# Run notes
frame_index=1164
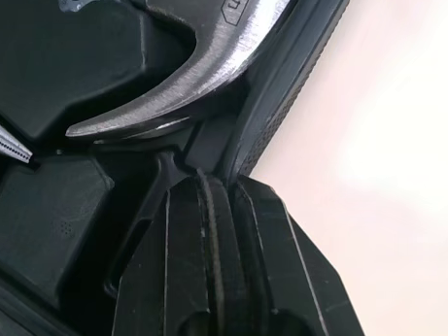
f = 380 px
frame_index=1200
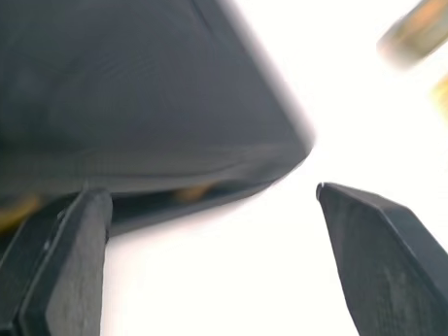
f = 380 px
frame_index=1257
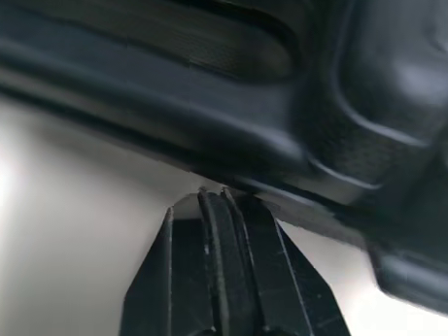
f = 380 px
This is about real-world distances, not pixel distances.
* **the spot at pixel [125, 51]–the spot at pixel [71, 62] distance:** 0.9 centimetres
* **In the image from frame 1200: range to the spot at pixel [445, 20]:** 48.5 centimetres
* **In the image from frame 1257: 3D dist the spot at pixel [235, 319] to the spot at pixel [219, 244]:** 1.2 centimetres
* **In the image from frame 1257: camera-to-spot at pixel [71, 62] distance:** 6.0 centimetres
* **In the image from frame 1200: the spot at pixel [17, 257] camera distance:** 6.1 centimetres
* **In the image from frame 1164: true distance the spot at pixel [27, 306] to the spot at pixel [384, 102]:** 12.3 centimetres
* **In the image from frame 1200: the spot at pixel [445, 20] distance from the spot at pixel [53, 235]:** 55.1 centimetres
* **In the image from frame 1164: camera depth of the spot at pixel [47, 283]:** 9.6 centimetres
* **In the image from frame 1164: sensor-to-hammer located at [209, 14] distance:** 9.3 centimetres
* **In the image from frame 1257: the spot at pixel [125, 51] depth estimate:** 6.3 centimetres
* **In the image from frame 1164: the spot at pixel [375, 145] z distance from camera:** 12.7 centimetres
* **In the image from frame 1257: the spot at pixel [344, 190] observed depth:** 6.5 centimetres
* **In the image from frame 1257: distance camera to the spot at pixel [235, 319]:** 5.9 centimetres
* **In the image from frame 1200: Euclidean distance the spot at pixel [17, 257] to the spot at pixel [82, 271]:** 1.3 centimetres
